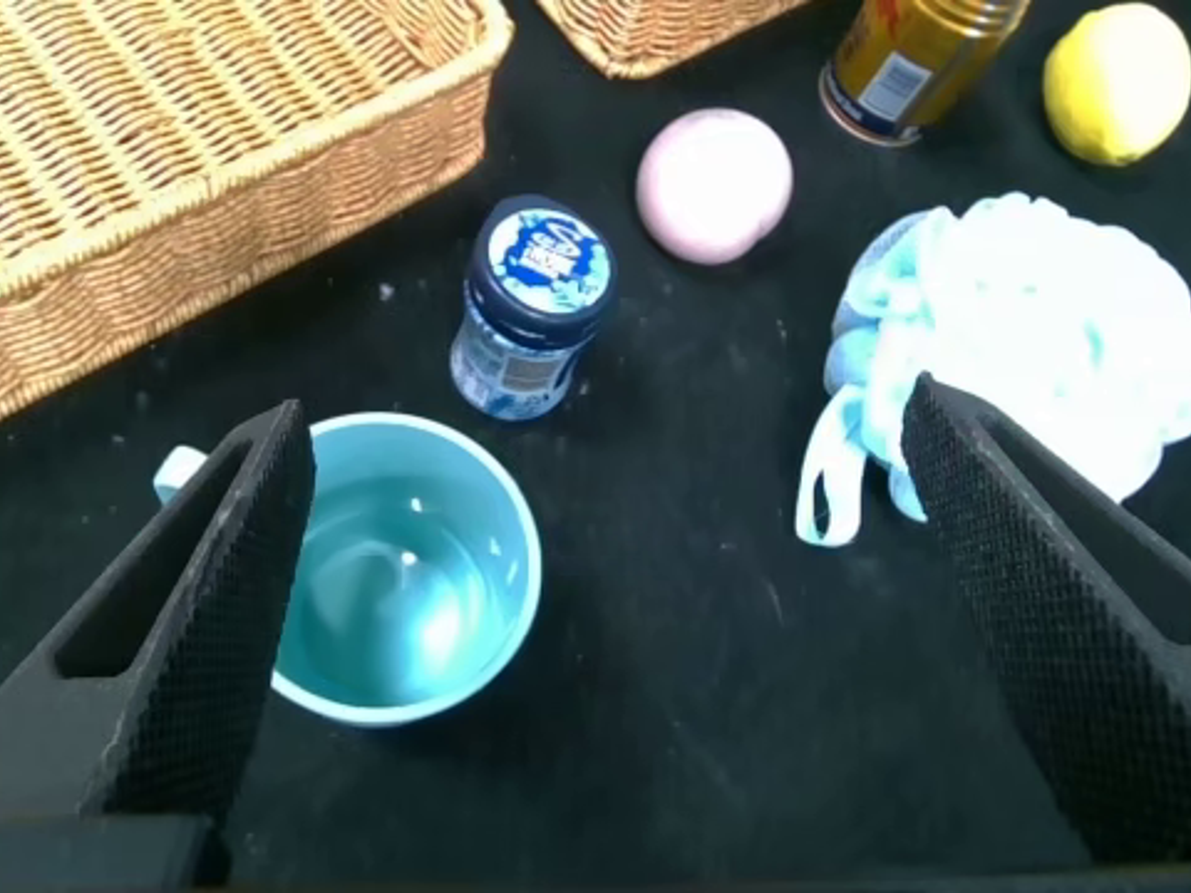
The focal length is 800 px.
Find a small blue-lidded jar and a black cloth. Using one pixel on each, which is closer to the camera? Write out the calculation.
Small blue-lidded jar: at (539, 276), depth ≈ 25.6 cm
Black cloth: at (738, 723), depth ≈ 29.3 cm
Compare the depths: 25.6 < 29.3
Answer: small blue-lidded jar
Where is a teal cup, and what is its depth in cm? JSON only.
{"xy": [418, 579], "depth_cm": 28.5}
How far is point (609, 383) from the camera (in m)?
0.337
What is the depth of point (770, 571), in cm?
31.9
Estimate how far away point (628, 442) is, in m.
0.329
